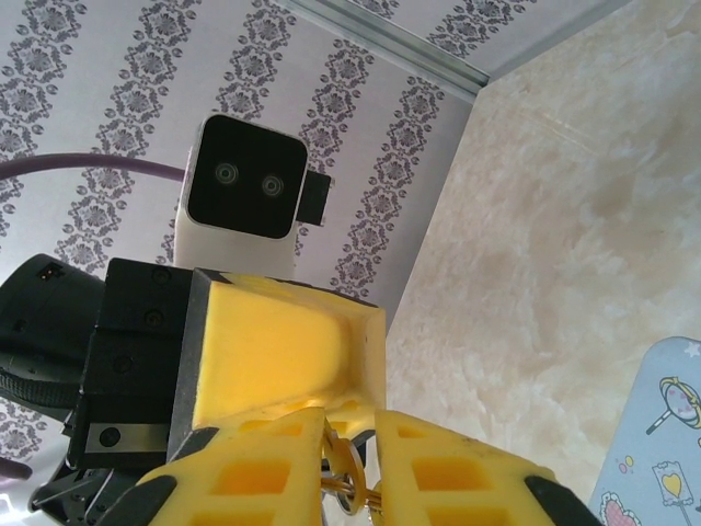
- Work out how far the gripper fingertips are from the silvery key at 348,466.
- 0.007 m.
